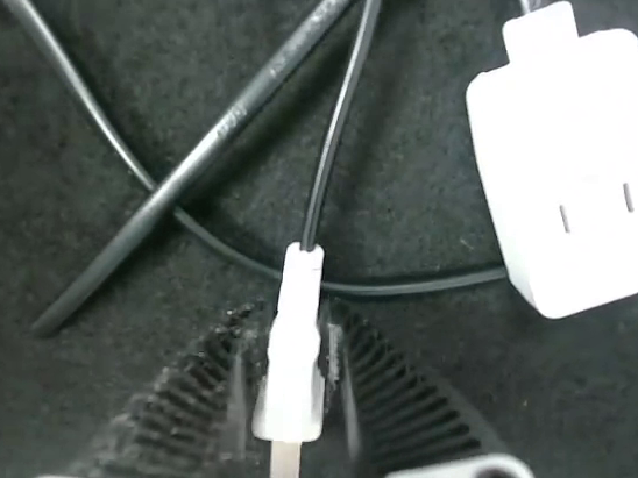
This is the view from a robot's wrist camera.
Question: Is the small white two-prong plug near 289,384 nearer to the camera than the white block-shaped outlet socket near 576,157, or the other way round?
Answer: the white block-shaped outlet socket

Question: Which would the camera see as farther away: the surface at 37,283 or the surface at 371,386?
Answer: the surface at 37,283

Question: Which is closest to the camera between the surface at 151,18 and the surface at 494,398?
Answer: the surface at 151,18

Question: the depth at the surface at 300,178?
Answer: 115 mm

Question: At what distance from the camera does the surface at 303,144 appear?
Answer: 113 mm

